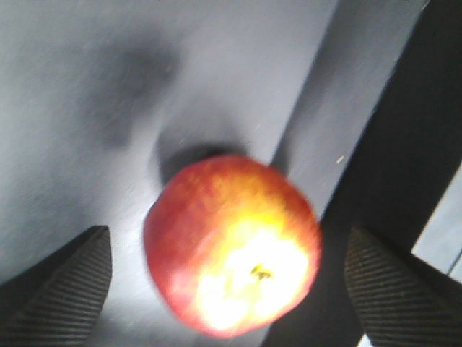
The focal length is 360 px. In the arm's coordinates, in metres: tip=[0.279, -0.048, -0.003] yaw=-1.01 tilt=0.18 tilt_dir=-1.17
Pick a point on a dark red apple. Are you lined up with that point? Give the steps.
Dark red apple: pixel (233, 245)
Spot straight below the gripper: (220, 215)
Error right in the image ≈ 0.004 m
Error up in the image ≈ -0.009 m
Image right, in the arm's axes = (cos(yaw), sin(yaw)) = (cos(-1.01), sin(-1.01)) = (0.532, -0.847)
Image up, in the arm's axes = (-sin(yaw), cos(yaw)) = (0.847, 0.532)
Move = error right × image right + error up × image up = 0.004 × (0.532, -0.847) + (-0.009) × (0.847, 0.532) = (-0.005, -0.008) m
Target = tip + move = (0.279, -0.048) + (-0.005, -0.008) = (0.274, -0.056) m
Distance to move = √((-0.005)² + (-0.008)²) = 0.009 m
Lined up (within 0.02 m)? 0.009 < 0.02, so yes
